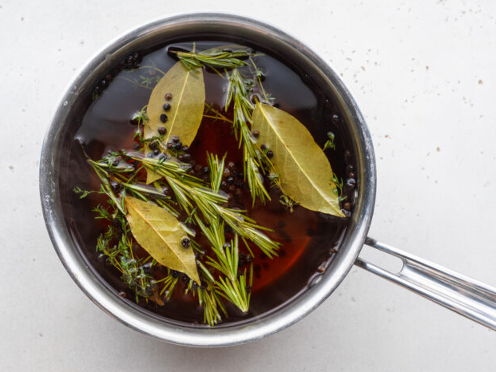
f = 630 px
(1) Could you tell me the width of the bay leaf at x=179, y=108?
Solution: 1.3 inches
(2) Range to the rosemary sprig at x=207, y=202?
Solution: 14.7 inches
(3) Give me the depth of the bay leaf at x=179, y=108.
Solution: 14.7 inches
